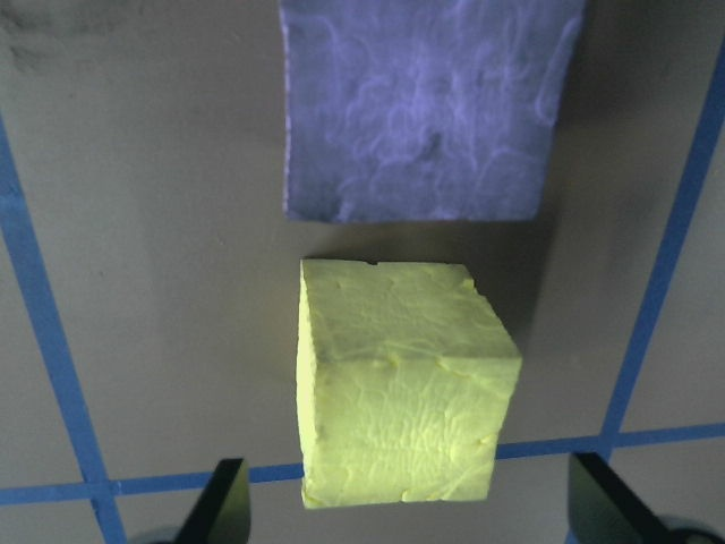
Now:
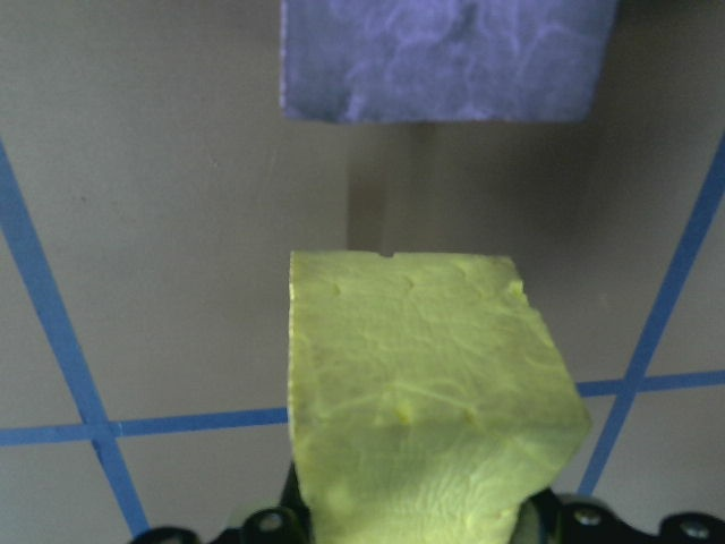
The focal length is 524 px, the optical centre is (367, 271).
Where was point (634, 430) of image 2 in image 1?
hidden
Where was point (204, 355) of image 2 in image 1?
[203, 415]
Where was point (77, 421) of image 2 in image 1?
[78, 479]
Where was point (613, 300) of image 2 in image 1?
[583, 362]
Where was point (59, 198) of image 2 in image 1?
[79, 273]
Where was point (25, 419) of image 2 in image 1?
[29, 479]
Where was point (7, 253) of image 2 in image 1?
[27, 322]
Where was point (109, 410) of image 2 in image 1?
[110, 469]
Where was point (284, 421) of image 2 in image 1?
[276, 477]
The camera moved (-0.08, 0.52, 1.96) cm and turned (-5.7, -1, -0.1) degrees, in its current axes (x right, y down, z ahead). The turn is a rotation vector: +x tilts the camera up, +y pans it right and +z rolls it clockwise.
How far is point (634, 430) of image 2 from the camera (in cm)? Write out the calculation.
Match in image 1: hidden, so can't triangulate
Depth: about 26.9 cm
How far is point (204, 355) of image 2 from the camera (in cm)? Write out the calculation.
Match in image 1: (203, 415)
Lens distortion: small
Without the rotation = (203, 415) rotated by (5.7, 1, 0.1) degrees = (216, 359)
Parallax in x = 216 - 204 = 12 px
Pixels from centre = 216 - 367 = -151 px
Depth = (focal length * move right - pixels from centre * move ahead) / parallax = (524 * (-0.08) - (-151) * 1.96) / 12 = (-41.92 - (-295.96)) / 12 = 254.04 / 12 = 21.2 cm
